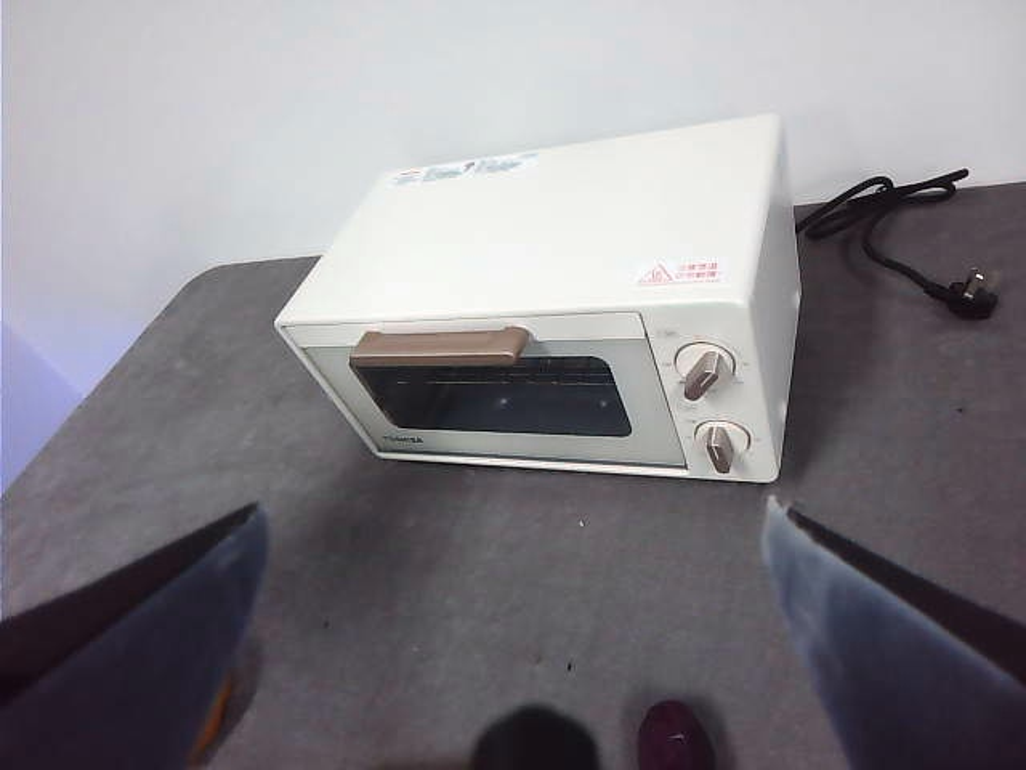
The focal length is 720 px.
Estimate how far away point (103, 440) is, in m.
0.895
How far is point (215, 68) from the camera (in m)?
0.844
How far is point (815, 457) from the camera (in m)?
0.558
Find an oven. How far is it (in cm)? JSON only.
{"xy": [563, 275], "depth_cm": 47.6}
